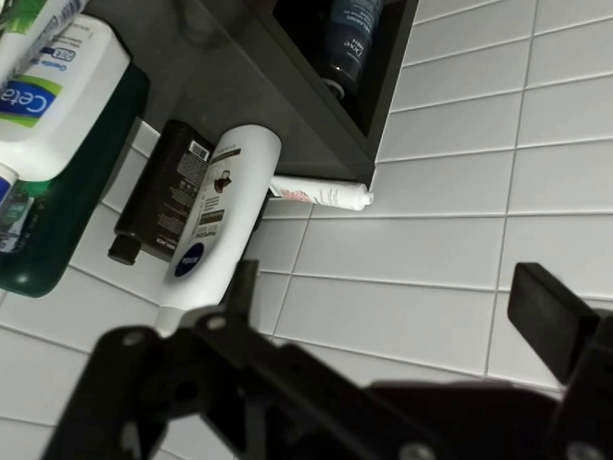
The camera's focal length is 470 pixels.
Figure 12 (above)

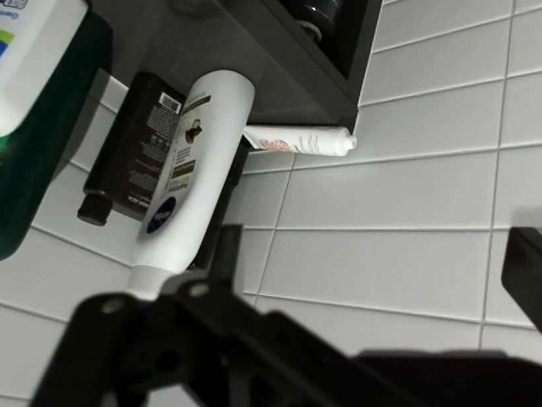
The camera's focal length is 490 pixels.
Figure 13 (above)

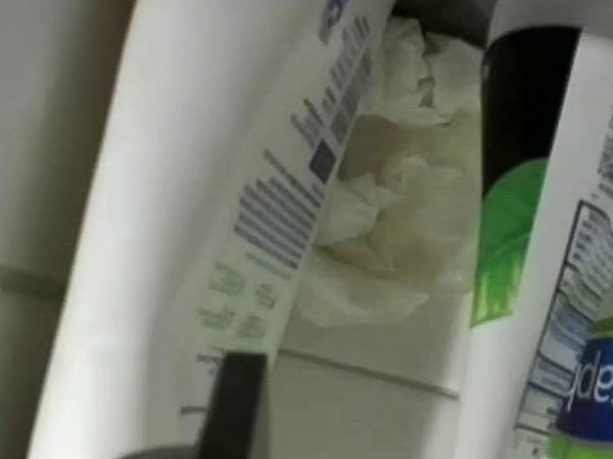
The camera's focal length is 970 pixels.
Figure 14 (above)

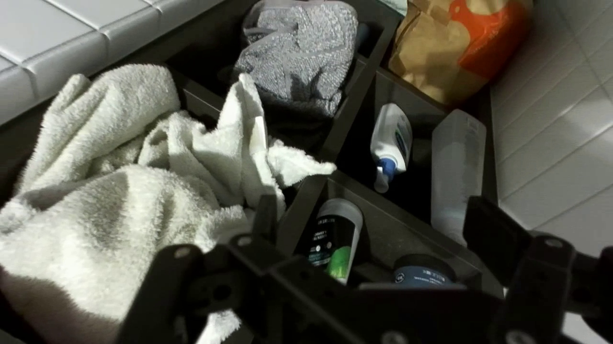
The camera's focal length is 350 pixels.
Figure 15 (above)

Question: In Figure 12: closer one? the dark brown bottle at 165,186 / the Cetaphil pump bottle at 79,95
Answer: the Cetaphil pump bottle

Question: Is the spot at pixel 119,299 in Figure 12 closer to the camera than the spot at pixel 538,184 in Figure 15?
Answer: no

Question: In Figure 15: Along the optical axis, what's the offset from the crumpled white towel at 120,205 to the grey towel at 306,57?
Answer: about 23.5 cm

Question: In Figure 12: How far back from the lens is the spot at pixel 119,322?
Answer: about 50.9 cm

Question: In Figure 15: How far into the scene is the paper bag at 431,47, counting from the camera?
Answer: about 59.8 cm

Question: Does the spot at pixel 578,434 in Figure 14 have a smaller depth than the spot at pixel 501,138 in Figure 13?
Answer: yes

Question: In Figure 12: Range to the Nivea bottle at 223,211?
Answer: about 44.0 cm

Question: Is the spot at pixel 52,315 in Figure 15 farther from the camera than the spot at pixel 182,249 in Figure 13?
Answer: no

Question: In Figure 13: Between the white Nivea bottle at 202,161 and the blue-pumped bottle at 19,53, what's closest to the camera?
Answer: the blue-pumped bottle

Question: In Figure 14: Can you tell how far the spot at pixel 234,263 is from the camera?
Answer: about 21.4 cm

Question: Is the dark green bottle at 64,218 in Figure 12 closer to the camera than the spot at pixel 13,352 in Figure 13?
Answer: yes

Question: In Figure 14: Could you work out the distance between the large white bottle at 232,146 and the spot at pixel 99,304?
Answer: about 4.2 cm

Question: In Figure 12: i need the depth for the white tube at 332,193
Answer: about 51.8 cm

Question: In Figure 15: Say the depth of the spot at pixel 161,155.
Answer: about 31.0 cm

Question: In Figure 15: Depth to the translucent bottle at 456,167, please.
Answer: about 46.9 cm

